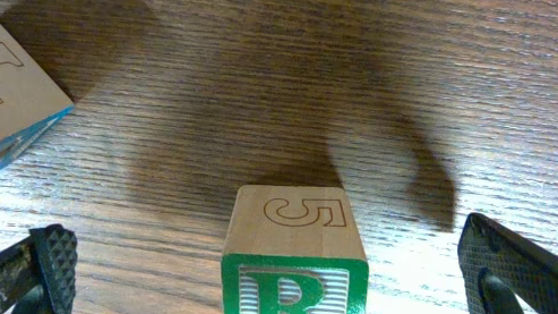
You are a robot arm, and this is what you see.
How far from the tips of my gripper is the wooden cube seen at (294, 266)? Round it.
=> The fingertips are 2 centimetres from the wooden cube seen at (294, 266).
